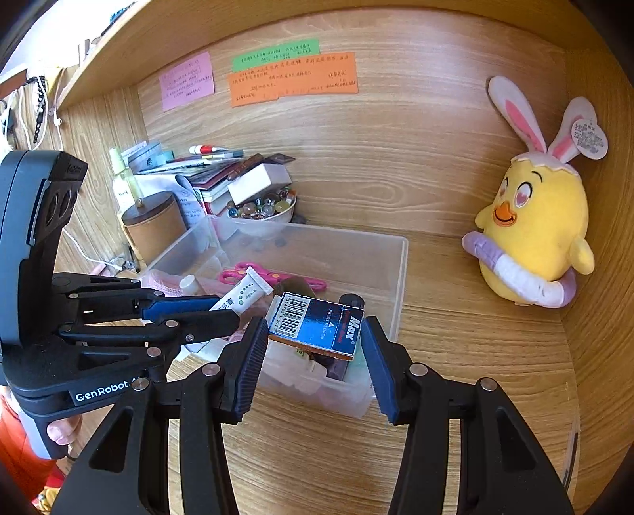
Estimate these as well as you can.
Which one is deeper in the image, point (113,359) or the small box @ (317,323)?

The small box @ (317,323).

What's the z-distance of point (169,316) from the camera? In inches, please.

4.7 in.

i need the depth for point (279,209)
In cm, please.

34.5 cm.

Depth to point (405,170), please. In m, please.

0.316 m.

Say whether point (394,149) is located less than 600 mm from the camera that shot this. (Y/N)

Y.

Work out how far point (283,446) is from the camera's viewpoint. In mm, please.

156 mm.

